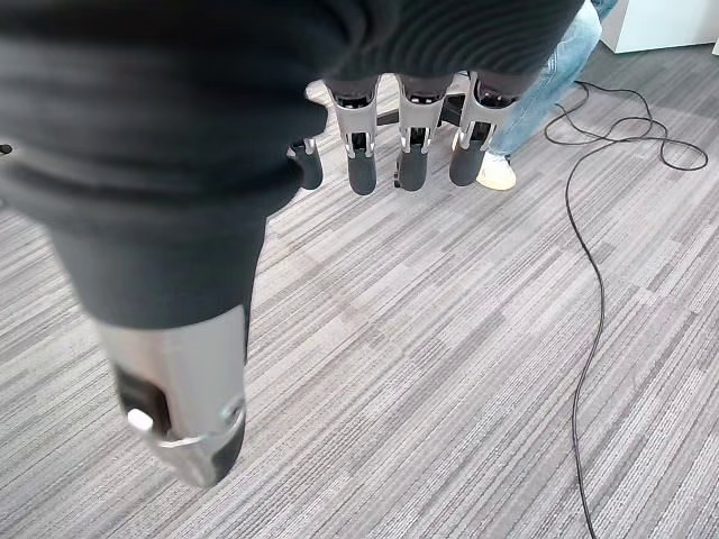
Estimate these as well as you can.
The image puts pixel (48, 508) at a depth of 0.56m.
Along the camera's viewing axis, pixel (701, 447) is 0.52m out.
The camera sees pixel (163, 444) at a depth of 0.08m.
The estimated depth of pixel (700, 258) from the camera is 0.73m.
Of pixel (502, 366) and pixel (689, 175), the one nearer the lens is pixel (502, 366).
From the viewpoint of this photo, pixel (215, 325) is 0.07m away.
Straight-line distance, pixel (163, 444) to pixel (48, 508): 0.71m.
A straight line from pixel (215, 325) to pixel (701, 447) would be 0.76m long.
